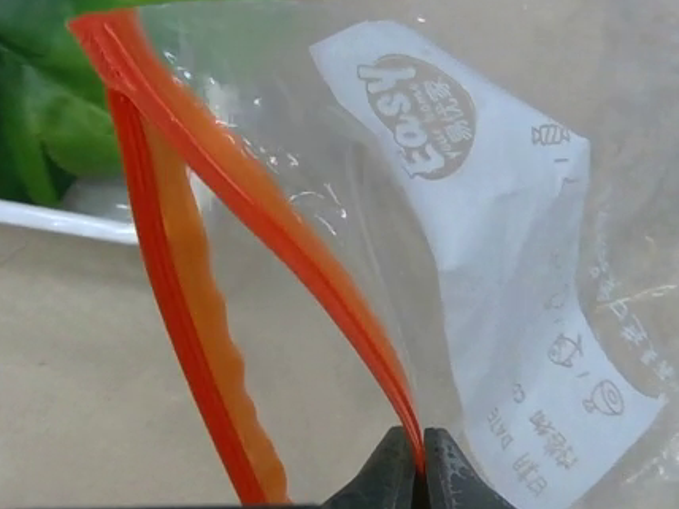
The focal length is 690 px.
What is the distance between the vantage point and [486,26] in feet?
0.920

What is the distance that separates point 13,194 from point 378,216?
4.63 inches

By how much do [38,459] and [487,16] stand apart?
0.244 meters

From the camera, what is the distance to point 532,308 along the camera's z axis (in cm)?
24.0

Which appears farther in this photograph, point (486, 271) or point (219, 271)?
point (219, 271)

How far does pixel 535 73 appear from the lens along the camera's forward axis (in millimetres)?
274

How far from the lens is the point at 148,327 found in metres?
0.271

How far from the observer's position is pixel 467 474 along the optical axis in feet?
0.347

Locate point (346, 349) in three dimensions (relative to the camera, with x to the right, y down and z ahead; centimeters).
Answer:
(0.3, 3.7, 27.0)

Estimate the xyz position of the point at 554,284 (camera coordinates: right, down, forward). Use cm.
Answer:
(7.8, 1.1, 24.3)

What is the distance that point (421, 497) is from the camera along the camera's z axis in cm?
10.3

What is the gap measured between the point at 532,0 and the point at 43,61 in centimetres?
18.9

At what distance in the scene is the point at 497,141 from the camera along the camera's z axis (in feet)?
0.759

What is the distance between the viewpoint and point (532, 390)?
0.785 feet

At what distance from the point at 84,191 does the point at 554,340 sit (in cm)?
17.5

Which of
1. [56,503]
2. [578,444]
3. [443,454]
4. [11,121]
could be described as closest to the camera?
[443,454]

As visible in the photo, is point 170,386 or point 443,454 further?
point 170,386

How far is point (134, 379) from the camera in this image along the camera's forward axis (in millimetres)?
268

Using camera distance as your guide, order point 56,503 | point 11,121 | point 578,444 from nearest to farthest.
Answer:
point 11,121 → point 578,444 → point 56,503

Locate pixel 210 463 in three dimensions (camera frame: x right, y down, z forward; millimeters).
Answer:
(-48, 78, 264)

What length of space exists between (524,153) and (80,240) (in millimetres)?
169

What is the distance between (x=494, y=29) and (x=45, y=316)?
20.8 cm
